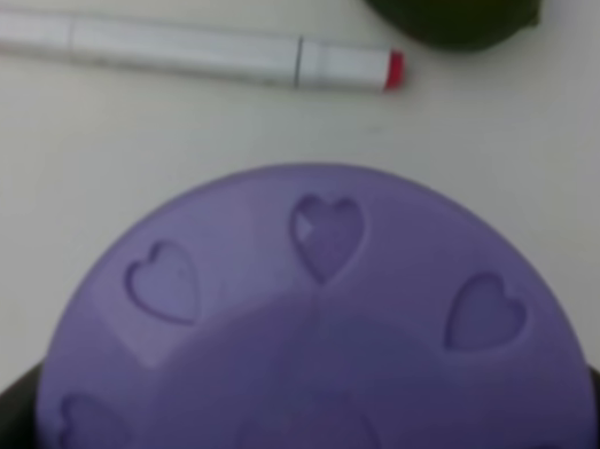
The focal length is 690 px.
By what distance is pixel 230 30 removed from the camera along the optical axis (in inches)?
9.82

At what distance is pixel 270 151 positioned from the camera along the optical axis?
0.26 m

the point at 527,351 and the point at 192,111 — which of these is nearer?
the point at 527,351

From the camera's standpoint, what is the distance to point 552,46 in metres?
0.26

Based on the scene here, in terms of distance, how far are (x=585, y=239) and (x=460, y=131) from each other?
60mm

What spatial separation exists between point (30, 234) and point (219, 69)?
9.2cm

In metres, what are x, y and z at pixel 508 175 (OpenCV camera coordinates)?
(0.077, -0.018, 0.257)

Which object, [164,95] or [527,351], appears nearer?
[527,351]

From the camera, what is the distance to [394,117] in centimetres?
25.7

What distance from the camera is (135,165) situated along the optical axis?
9.97 inches

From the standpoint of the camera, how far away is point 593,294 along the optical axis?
258mm

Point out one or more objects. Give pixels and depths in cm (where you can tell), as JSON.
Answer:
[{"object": "white red-tipped marker", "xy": [181, 47], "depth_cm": 24.1}, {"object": "purple-lidded jar", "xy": [318, 333]}]

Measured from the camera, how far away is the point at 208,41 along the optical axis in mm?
241

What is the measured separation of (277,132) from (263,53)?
0.097 ft

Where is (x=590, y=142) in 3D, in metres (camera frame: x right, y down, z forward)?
(0.106, -0.030, 0.258)

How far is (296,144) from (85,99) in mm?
80

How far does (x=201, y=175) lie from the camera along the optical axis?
0.25 m
